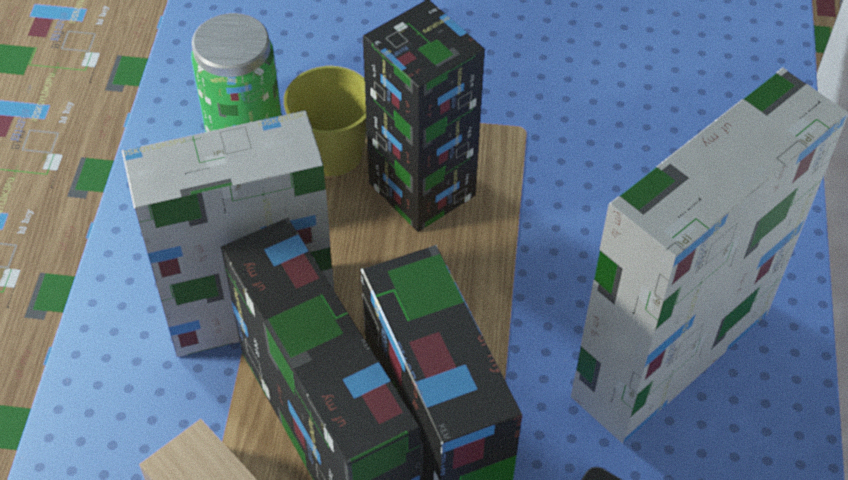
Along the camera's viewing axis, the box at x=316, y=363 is 98.1 centimeters out.
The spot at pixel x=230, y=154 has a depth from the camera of 102.9 centimeters.
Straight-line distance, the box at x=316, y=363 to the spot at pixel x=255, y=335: 10.4 centimeters.
